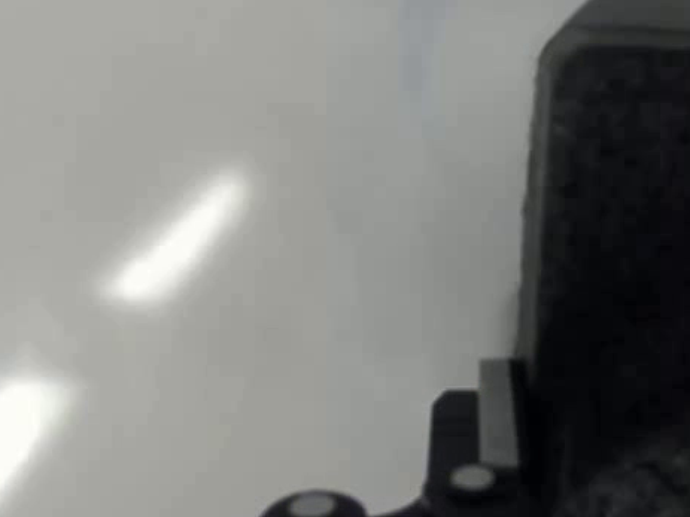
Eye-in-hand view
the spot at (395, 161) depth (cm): 16.1
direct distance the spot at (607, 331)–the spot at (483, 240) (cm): 3.0
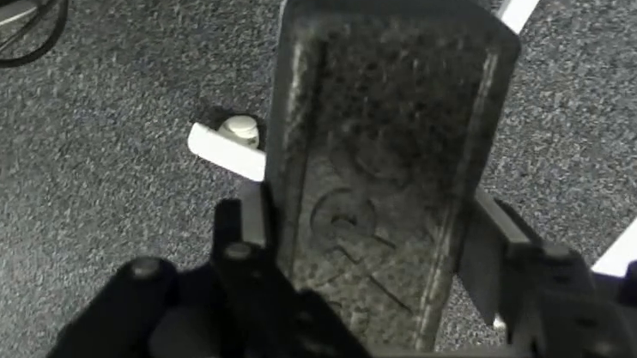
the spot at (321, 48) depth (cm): 13.2
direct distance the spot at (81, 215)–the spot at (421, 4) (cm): 132.0
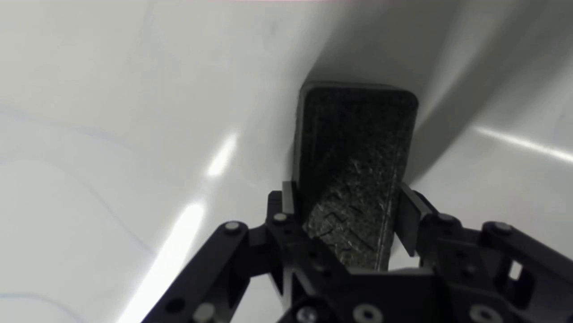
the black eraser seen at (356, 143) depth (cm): 13.9
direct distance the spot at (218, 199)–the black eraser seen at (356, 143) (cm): 8.1
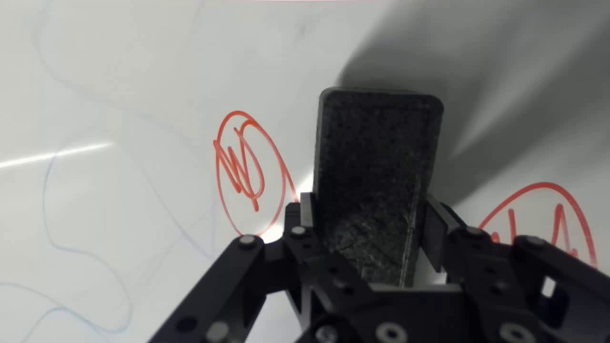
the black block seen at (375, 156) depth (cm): 14.2
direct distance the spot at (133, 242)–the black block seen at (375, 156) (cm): 18.8
